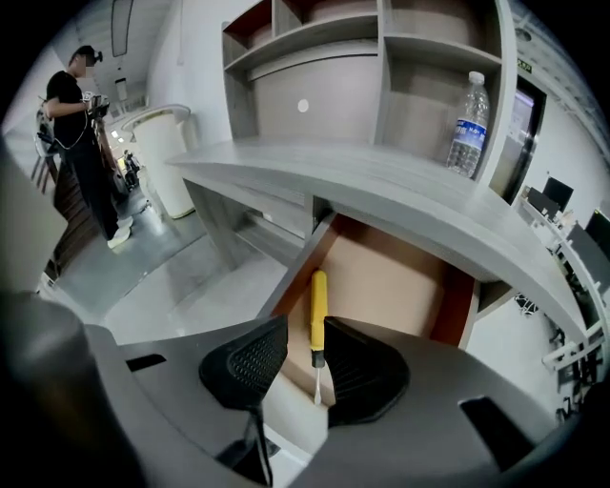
pixel of the screwdriver: (318, 309)
distance camera to point (357, 116) (cm): 34
